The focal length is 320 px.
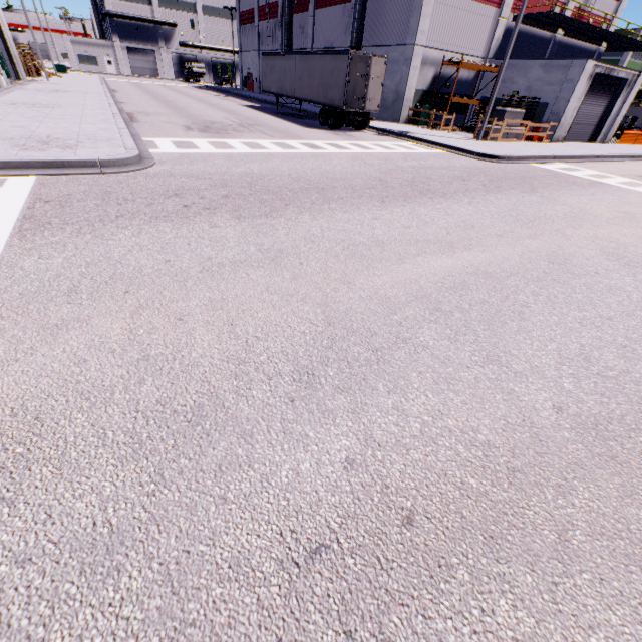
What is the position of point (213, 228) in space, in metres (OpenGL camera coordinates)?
(-2.07, 1.79, -6.18)

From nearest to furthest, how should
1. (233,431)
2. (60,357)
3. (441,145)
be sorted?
(233,431)
(60,357)
(441,145)

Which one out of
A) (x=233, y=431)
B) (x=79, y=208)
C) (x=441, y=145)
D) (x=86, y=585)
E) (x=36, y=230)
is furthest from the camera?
(x=441, y=145)

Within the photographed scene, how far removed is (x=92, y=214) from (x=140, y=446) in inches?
222

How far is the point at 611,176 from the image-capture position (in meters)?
15.6

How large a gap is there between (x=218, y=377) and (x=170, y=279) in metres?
2.12

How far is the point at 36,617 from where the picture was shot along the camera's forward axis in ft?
5.64

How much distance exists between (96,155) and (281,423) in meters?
9.99

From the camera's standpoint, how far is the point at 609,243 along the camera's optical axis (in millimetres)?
7512

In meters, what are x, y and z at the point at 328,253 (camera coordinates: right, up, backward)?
(0.13, 1.21, -5.72)

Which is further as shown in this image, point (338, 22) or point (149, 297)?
point (338, 22)

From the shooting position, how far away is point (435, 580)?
2.00 meters

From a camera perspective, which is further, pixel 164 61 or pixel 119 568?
pixel 164 61

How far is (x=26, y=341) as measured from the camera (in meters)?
3.34

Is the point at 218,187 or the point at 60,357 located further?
the point at 218,187

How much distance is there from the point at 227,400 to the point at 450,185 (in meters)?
11.0

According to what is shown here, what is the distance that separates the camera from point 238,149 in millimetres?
12695

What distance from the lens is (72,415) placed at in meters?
2.70

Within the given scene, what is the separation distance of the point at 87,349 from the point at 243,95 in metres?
48.8

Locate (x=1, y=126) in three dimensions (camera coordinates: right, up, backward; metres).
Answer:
(-10.87, 6.60, -10.92)

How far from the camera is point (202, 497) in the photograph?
2.28m

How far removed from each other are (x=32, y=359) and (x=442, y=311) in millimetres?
4770

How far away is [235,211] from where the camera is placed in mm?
7043
